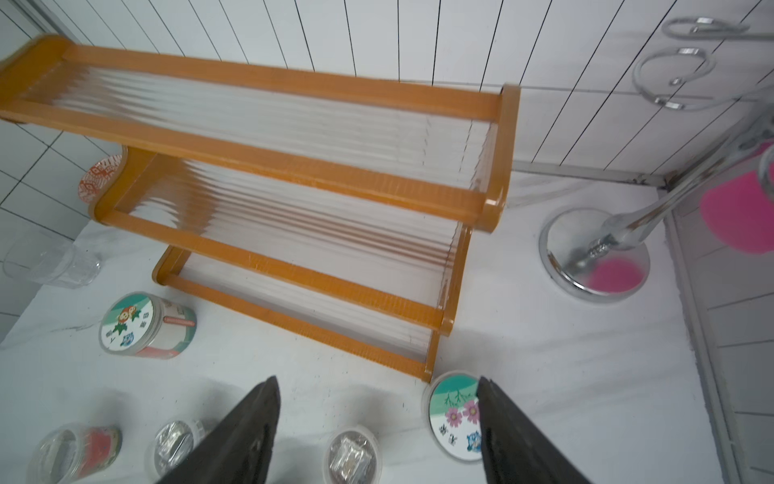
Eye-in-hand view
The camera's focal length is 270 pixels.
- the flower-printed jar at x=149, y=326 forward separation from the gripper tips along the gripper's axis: 0.228 meters
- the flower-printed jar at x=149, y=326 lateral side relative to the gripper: left
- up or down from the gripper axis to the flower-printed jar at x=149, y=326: down
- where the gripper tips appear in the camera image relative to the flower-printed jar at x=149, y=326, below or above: below
